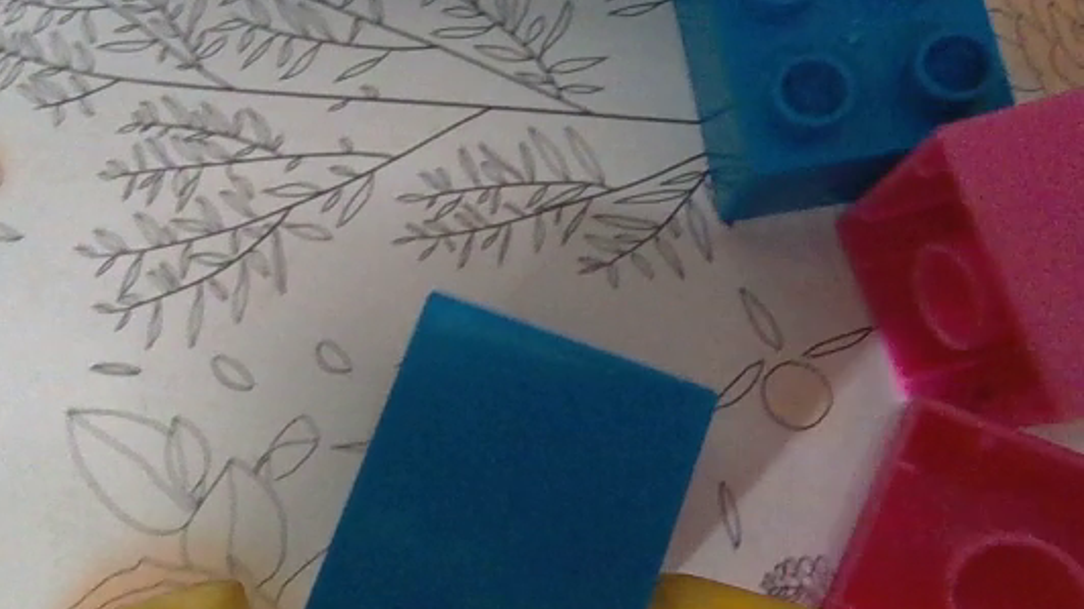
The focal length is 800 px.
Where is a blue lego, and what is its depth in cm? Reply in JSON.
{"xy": [494, 561], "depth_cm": 7.9}
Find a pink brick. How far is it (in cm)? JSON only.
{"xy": [964, 247], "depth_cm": 8.5}
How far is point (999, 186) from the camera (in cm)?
8.1
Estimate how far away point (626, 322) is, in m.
0.113
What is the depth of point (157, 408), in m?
0.120
